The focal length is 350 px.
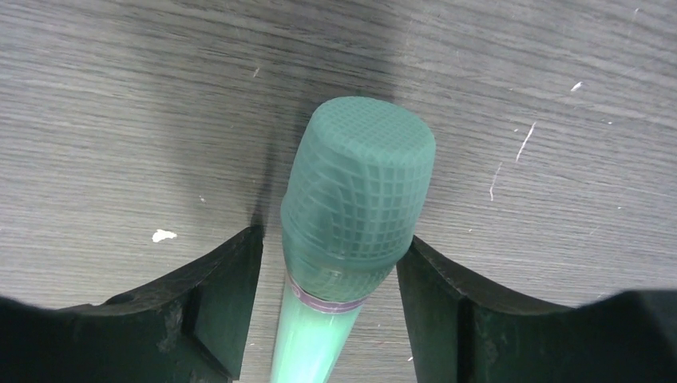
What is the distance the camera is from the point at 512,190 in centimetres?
15.1

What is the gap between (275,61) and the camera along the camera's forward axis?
106mm

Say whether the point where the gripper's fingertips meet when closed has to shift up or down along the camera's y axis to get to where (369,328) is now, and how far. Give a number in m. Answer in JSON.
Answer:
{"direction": "down", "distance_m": 0.062}

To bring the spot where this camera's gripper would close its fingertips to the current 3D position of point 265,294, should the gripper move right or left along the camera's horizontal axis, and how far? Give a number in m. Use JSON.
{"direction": "left", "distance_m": 0.033}

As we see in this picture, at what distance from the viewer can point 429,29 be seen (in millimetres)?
106

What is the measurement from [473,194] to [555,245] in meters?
0.068

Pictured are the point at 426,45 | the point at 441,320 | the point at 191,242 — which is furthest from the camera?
the point at 191,242

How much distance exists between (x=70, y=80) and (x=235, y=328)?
92mm

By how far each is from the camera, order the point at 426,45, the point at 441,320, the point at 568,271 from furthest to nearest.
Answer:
the point at 568,271
the point at 426,45
the point at 441,320

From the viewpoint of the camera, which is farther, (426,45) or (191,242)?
(191,242)

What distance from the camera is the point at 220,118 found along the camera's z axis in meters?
0.116

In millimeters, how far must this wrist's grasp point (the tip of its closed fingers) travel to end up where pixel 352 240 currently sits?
47

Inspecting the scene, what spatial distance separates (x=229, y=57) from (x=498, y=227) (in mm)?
139

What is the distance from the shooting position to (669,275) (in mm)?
210

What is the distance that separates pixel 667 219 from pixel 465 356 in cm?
18.0

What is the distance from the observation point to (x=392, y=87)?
116mm

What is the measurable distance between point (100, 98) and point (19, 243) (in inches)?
3.18

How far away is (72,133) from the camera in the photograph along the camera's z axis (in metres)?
0.113

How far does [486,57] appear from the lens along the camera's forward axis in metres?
0.113

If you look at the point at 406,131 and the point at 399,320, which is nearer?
the point at 406,131

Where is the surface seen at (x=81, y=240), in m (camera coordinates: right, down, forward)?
(-0.105, 0.019, 0.142)

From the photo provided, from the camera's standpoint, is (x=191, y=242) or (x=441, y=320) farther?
(x=191, y=242)

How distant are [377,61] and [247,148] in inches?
2.11

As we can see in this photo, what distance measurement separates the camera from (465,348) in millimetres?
71

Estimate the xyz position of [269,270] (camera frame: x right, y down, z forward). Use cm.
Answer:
(-3.1, 3.6, 16.6)

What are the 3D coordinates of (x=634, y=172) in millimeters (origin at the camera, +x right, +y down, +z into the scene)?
(135, -10, 153)

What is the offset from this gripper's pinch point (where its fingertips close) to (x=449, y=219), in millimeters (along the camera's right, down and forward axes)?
(56, -7, 9)
